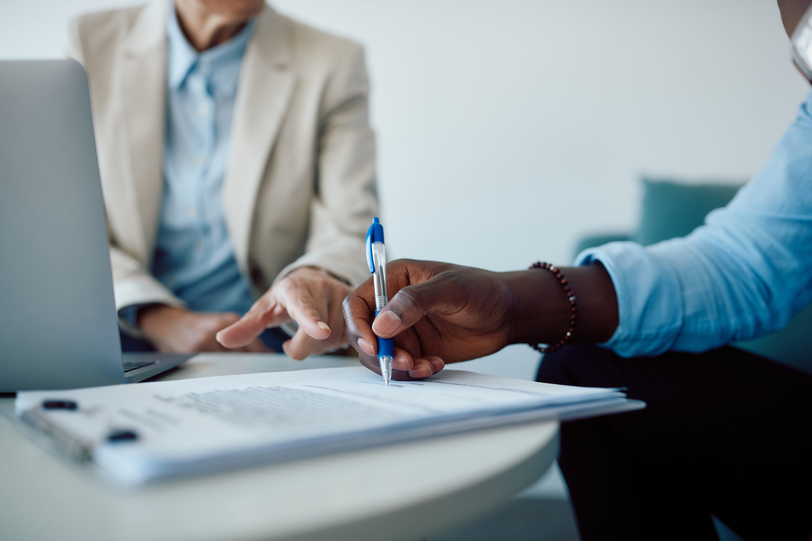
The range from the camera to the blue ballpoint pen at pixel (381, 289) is 47.0 centimetres.
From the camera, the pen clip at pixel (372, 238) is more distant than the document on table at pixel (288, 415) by 15.8 centimetres.
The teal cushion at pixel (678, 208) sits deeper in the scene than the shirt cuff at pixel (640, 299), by 43.1 centimetres.
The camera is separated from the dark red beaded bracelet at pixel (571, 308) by 55.9 centimetres.
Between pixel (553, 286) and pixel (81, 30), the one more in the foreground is pixel (553, 286).
